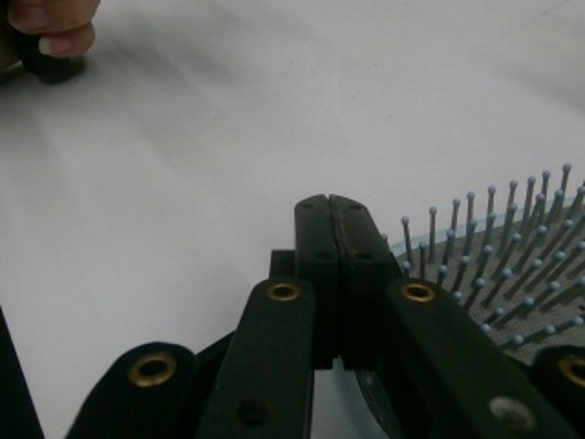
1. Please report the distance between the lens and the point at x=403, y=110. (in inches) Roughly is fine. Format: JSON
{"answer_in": 8}
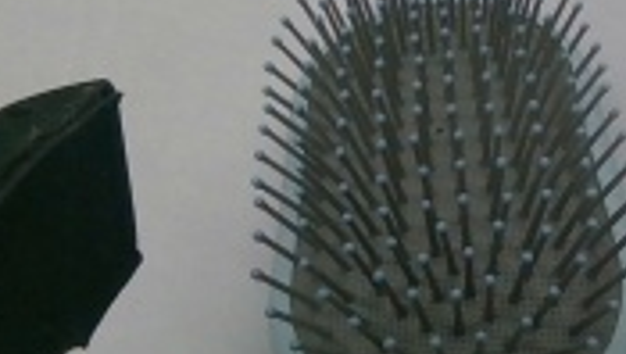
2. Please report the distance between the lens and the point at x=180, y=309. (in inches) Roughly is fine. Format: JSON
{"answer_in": 7}
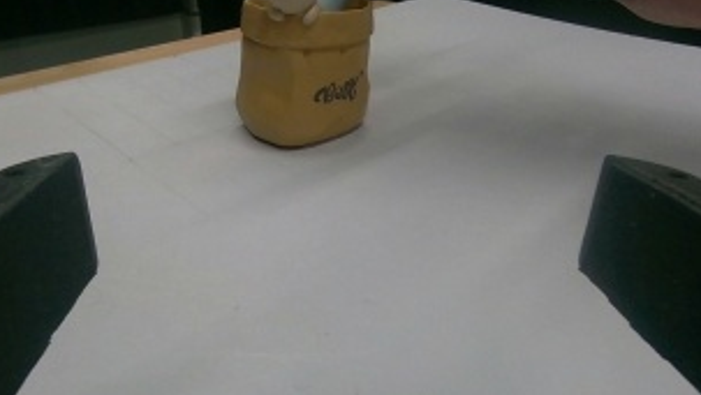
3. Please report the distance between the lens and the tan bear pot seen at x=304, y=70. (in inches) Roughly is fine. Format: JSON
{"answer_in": 11}
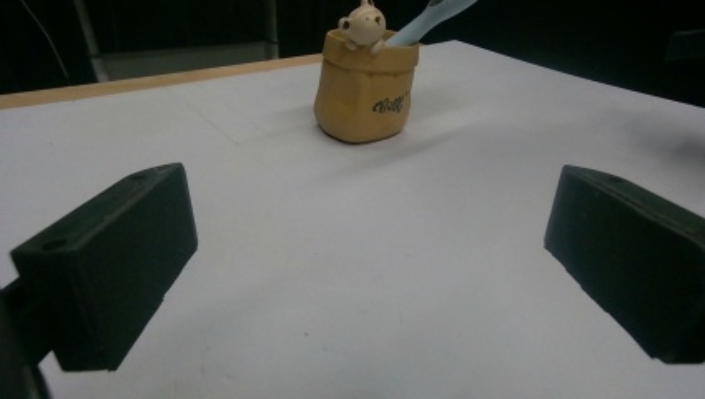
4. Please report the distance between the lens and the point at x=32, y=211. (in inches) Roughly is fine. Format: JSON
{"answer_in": 8}
